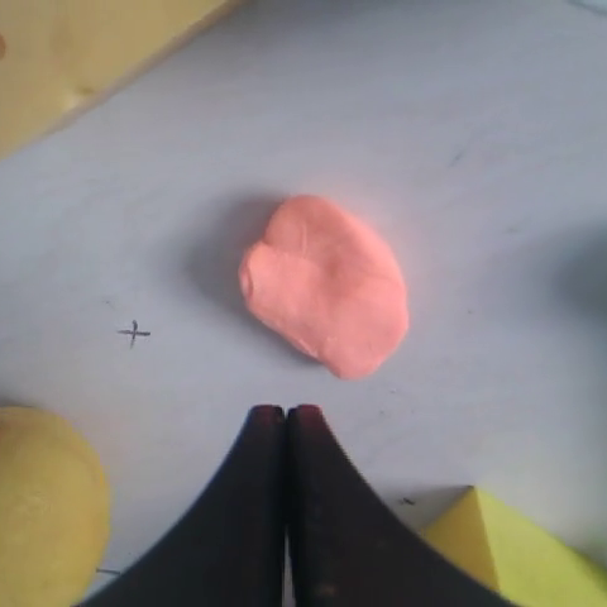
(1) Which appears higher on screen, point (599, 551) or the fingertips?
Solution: The fingertips.
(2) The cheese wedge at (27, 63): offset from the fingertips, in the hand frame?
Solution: Left by 5.5 cm, up by 7.0 cm, forward by 4.3 cm.
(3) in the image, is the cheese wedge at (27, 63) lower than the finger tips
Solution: No.
